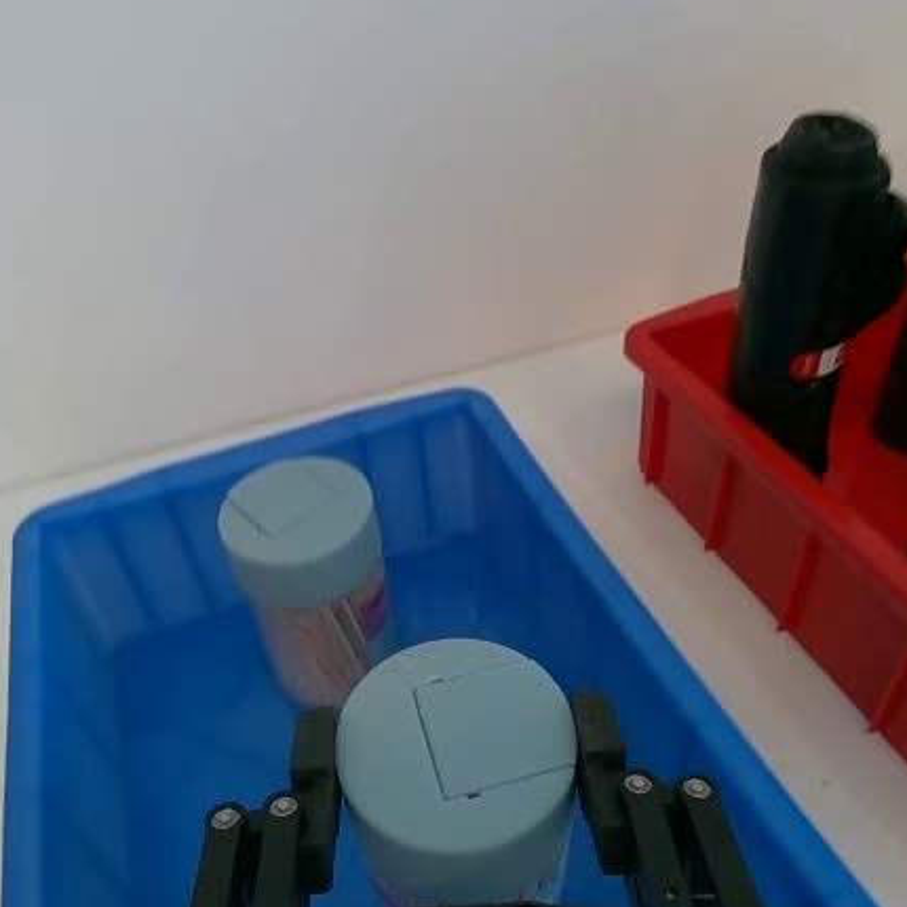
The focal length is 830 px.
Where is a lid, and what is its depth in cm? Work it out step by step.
Location: (298, 524)
Endpoints: (229, 556), (373, 508)
Span in the image = sqrt((373 - 229)^2 + (556 - 508)^2) = 152 px
Physical span: about 4.5 cm
Distance from the camera = focal length * physical span / span in the image = 830 * 4.5 / 152 = 24.6 cm
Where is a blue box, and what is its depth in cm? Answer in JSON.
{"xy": [152, 716], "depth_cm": 29.8}
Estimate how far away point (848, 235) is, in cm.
24.4
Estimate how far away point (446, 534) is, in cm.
35.3
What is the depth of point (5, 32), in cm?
28.9
